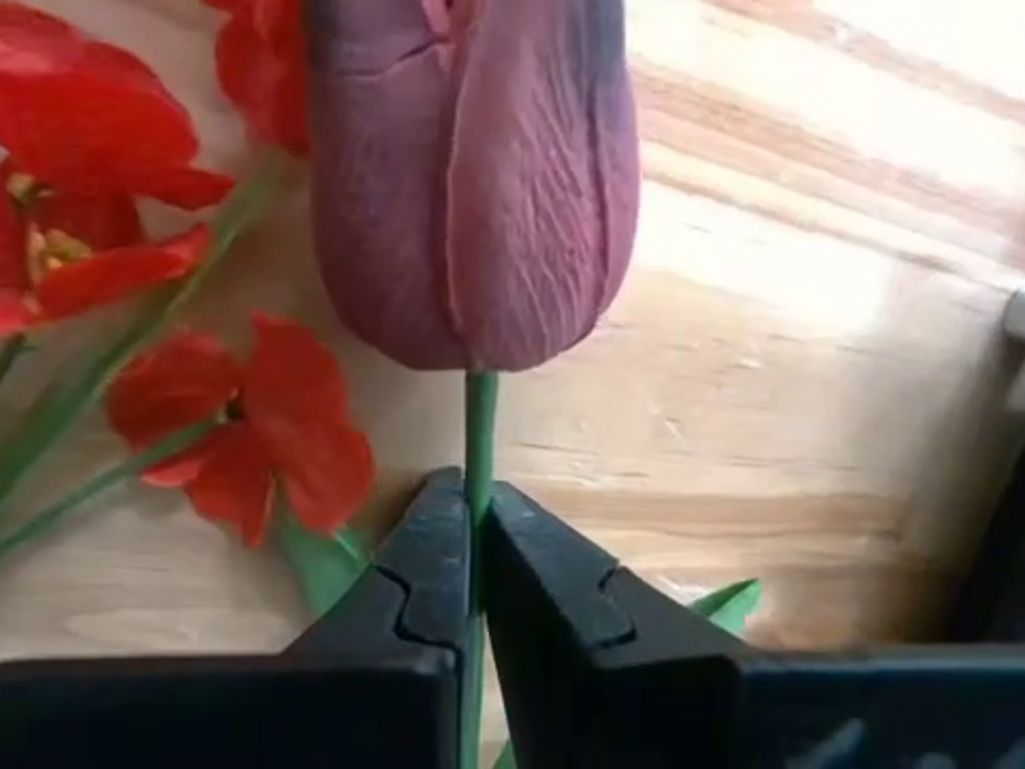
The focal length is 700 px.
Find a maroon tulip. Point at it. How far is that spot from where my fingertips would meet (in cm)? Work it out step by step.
Where the fingertips would meet: pixel (484, 505), depth ≈ 10.9 cm
Maroon tulip: pixel (477, 169), depth ≈ 7.7 cm
Ahead = object depth − fingertip depth = 7.7 − 10.9 = -3.2 cm
Right of the fingertips ≈ -0.4 cm
Down from the fingertips ≈ -4.3 cm
Distance = √(ahead² + right² + down²) = √((-3.2)² + (-0.4)² + (-4.3)²) = 5.4 cm
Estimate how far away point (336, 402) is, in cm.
9.4
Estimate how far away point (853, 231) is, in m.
0.121
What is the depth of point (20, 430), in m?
0.087
